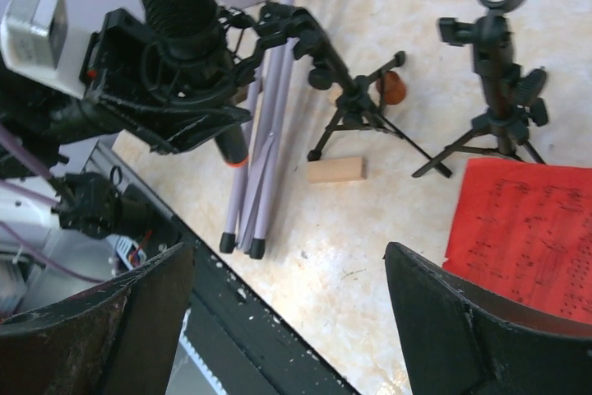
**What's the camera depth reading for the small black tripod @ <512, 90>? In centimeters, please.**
22.0 cm.

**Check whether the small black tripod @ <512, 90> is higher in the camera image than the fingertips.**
Yes.

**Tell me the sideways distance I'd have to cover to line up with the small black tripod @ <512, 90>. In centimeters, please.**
13.8 cm right.

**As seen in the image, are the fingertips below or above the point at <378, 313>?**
Above.

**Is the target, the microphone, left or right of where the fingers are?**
Left.

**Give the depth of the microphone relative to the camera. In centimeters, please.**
25.3 cm.

